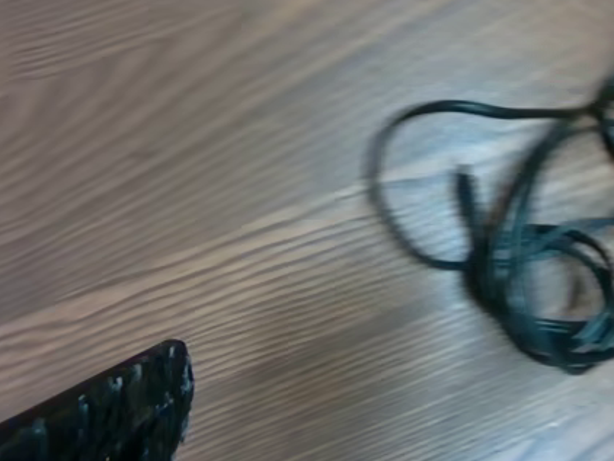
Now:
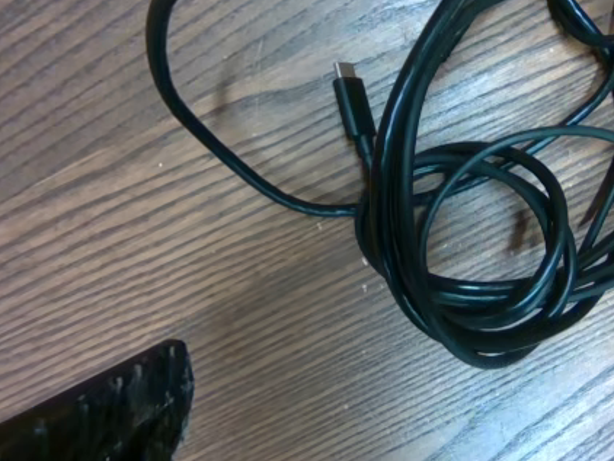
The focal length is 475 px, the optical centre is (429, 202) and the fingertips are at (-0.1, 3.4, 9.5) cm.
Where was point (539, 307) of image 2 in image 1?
[597, 342]
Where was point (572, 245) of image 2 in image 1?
out of view
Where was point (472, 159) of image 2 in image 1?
[550, 236]
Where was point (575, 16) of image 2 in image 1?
out of view
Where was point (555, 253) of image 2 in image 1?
[608, 301]
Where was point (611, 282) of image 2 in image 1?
out of view
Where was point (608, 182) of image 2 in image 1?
out of view
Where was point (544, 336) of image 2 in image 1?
[602, 359]
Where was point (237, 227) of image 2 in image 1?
[371, 272]
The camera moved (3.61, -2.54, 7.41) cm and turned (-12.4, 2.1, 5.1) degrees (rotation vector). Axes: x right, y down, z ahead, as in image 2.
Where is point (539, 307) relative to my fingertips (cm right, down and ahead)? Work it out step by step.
Match in image 1: (597, 342)
Lens distortion: small
With the camera's turn undone = (597, 342) rotated by (12.4, -2.1, -5.1) degrees = (579, 221)
Disparity in y = 221 - 307 = -86 px
Pixels from centre = 221 - 202 = 19 px
Depth = (focal length * move down - pixels from centre * move ahead) / disparity = (475 * (-2.54) - 19 * 7.41) / (-86) = (-1206.5 - 140.79) / (-86) = -1347.29 / (-86) = 15.7 cm
Right of the camera = (x - centre x) * depth / focal length = (539 - 429) * 15.7 / 475 = 3.6 cm
Down from the camera = (y - centre y) * depth / focal length = (307 - 202) * 15.7 / 475 = 3.5 cm
Offset = (right, down, depth) - fingertips = (3.6, 3.5, 15.7) - (-0.1, 3.4, 9.5) = (3.7, 0.1, 6.2) cm
If I closed now, would that point be between the fingertips? no
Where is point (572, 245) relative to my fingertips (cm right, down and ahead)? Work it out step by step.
Match in image 1: out of view, so can't triangulate
Estimated depth ~ 15.7 cm
Right of the camera = (x - centre x) * depth / focal length = (572 - 429) * 15.7 / 475 = 4.7 cm
Down from the camera = (y - centre y) * depth / focal length = (245 - 202) * 15.7 / 475 = 1.4 cm
Offset = (right, down, depth) - fingertips = (4.7, 1.4, 15.7) - (-0.1, 3.4, 9.5) = (4.8, -2.0, 6.2) cm
If I closed now, would that point be between the fingertips? no
